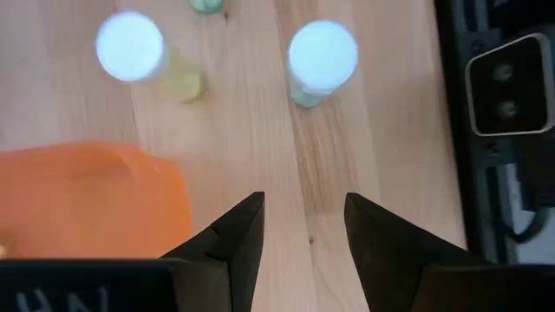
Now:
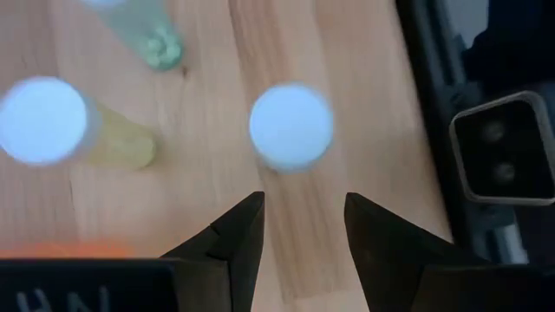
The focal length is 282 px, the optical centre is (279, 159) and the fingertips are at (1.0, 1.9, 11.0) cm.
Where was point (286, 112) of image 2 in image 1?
[319, 44]
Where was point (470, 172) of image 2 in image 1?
[478, 112]
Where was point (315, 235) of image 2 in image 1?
[335, 163]
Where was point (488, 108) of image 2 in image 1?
[501, 49]
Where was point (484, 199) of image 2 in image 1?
[488, 136]
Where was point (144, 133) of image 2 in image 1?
[192, 68]
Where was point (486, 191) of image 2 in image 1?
[491, 129]
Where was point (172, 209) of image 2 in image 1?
[215, 139]
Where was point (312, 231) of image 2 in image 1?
[333, 160]
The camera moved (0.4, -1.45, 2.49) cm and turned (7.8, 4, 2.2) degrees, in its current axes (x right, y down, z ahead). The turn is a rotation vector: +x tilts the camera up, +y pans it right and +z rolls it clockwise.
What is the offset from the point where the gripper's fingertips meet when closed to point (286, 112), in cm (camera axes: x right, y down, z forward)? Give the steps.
Same point in image 1: (319, 44)
Lens distortion: small
With the camera's turn undone = (319, 44) rotated by (-7.8, -4, -2.2) degrees = (294, 86)
Disparity in y = 86 − 112 = -26 px
Pixels from centre = 86 − 159 = -73 px
Depth = (focal length × move down − pixels from centre × move ahead) / disparity = (282 × (-1.45) − (-73) × 2.49) / (-26) = (-408.9 − (-181.77)) / (-26) = -227.13 / (-26) = 8.7 cm
Right of the camera = (x − centre x) × depth / focal length = (286 − 279) × 8.7 / 282 = 0.2 cm
Down from the camera = (y − centre y) × depth / focal length = (112 − 159) × 8.7 / 282 = -1.4 cm
Offset = (right, down, depth) − fingertips = (0.2, -1.4, 8.7) − (1.0, 1.9, 11.0) = (-0.8, -3.3, -2.3) cm
Between the fingers? no
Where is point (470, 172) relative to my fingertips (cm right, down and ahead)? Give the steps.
Same point in image 1: (478, 112)
Lens distortion: small
With the camera's turn undone = (478, 112) rotated by (-7.8, -4, -2.2) degrees = (446, 145)
Disparity in y = 145 − 172 = -27 px
Pixels from centre = 145 − 159 = -14 px
Depth = (focal length × move down − pixels from centre × move ahead) / disparity = (282 × (-1.45) − (-14) × 2.49) / (-27) = (-408.9 − (-34.86)) / (-27) = -374.04 / (-27) = 13.9 cm
Right of the camera = (x − centre x) × depth / focal length = (470 − 279) × 13.9 / 282 = 9.4 cm
Down from the camera = (y − centre y) × depth / focal length = (172 − 159) × 13.9 / 282 = 0.6 cm
Offset = (right, down, depth) − fingertips = (9.4, 0.6, 13.9) − (1.0, 1.9, 11.0) = (8.4, -1.3, 2.9) cm
Between the fingers? no
